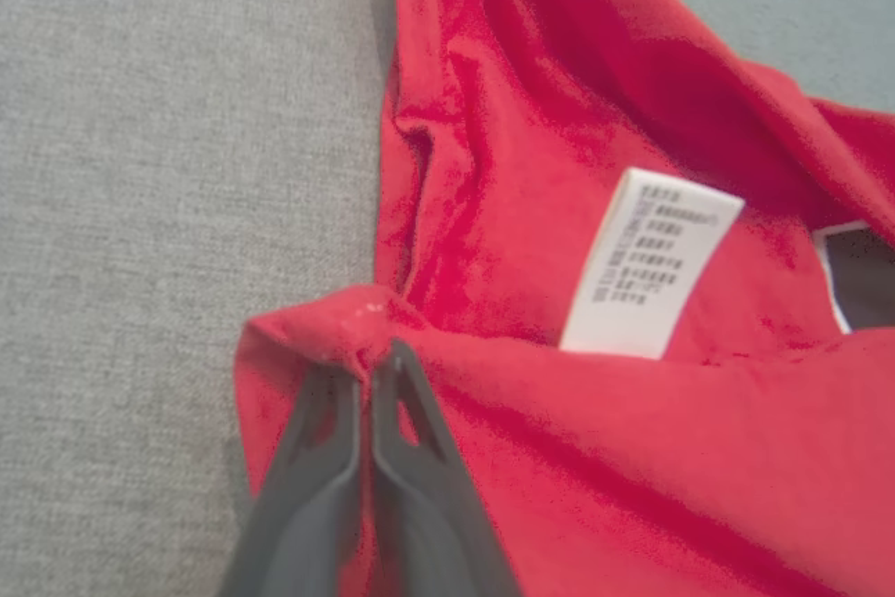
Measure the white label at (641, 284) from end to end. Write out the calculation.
Actual size ≈ 3.4 cm
Edges: (612, 352), (686, 182)
Size in the image = √((686 − 612)² + (352 − 182)²) = 185 px
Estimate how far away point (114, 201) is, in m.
0.15
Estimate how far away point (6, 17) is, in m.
0.17
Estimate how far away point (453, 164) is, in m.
0.16
